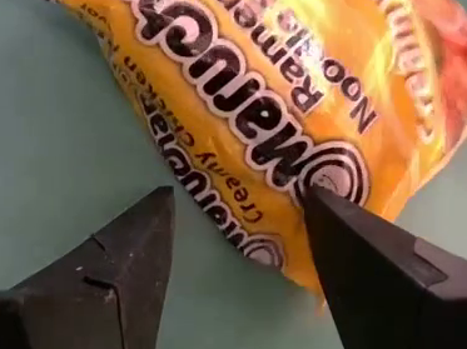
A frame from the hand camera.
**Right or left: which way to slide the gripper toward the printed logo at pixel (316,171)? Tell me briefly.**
Right, that's it.

